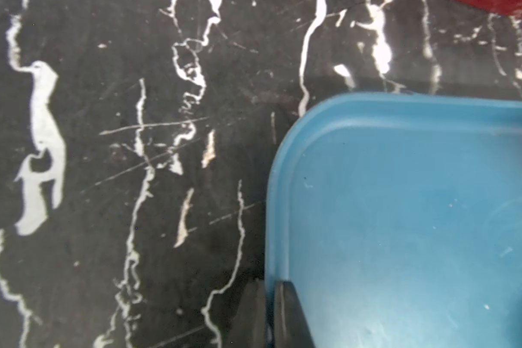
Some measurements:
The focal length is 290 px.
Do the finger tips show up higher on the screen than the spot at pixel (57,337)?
Yes
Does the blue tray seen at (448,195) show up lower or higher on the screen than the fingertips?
Higher
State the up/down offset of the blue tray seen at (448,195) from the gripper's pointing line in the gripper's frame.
Up: 0.7 inches
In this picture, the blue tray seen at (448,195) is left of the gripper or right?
Right
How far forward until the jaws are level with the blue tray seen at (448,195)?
1.0 inches
